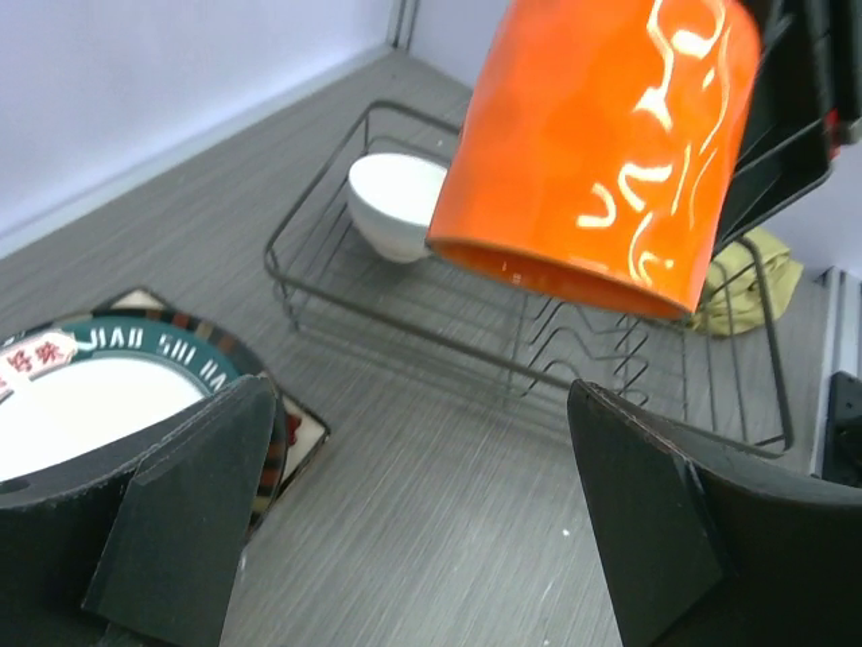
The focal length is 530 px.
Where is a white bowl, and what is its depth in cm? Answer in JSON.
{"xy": [393, 194], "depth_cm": 46.8}
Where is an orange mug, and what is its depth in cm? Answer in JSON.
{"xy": [585, 188], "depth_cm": 13.7}
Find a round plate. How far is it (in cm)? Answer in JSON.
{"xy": [90, 378], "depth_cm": 36.8}
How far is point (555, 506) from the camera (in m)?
0.424
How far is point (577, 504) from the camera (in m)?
0.429
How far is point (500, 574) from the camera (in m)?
0.383
